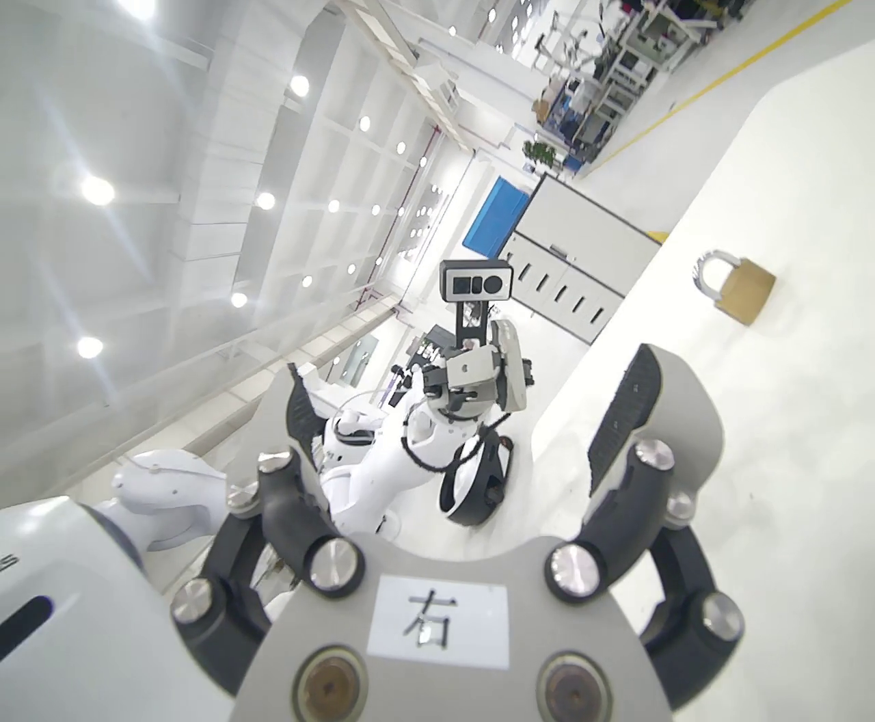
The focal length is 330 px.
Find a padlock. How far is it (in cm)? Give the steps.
Pixel: (742, 297)
Opposite edges: (716, 306), (746, 258)
Span in the image = √((746 − 716)² + (306 − 258)²) = 57 px
Real span ≈ 4.4 cm
Depth = focal length × real span / span in the image = 330 × 4.4 / 57 = 25.5 cm
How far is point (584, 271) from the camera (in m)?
2.022
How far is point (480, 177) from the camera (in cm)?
614.4
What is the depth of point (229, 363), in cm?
451.2
